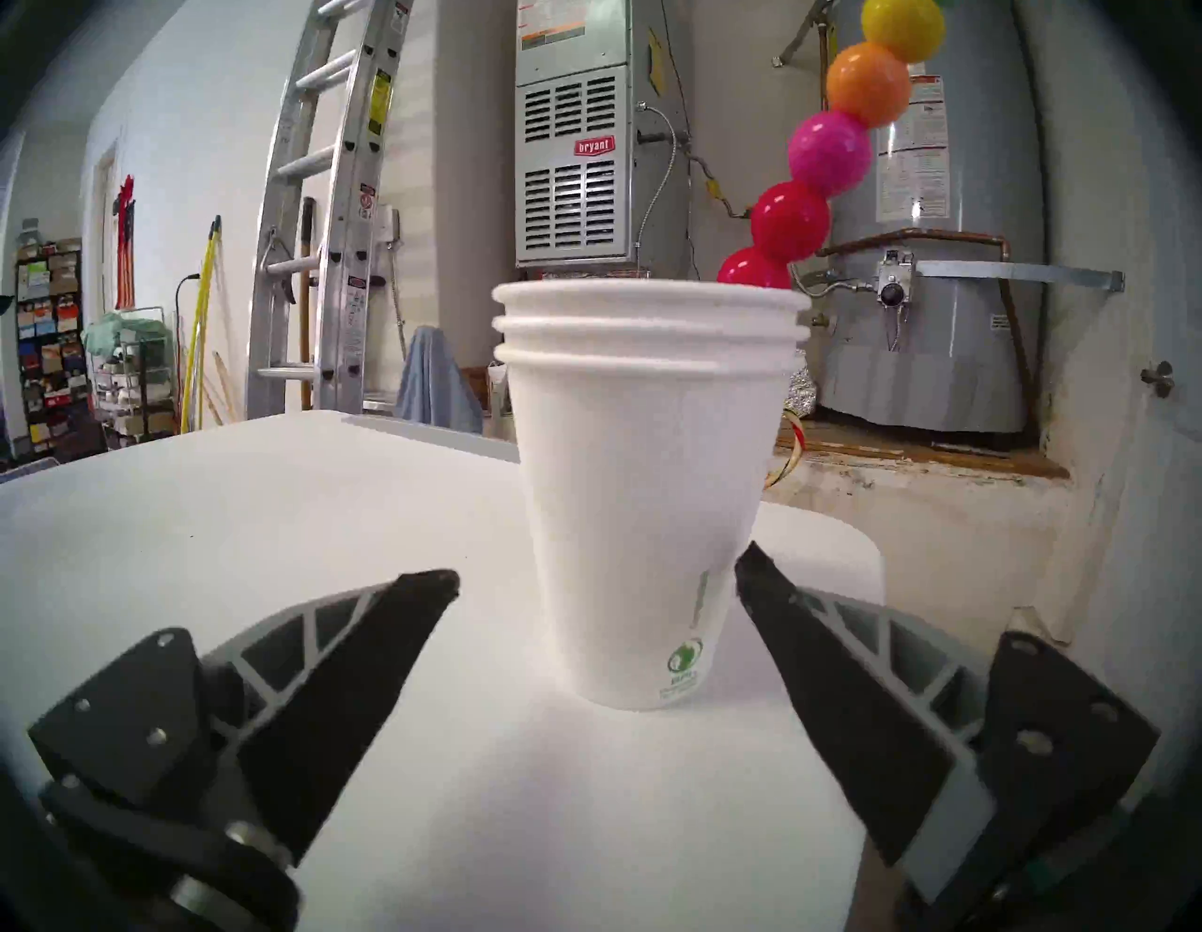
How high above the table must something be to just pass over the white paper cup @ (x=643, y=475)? 10.7 centimeters
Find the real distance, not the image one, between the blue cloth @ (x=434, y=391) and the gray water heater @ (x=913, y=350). 120.1 centimeters
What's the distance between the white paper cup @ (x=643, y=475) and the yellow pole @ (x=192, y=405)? 272.8 centimeters
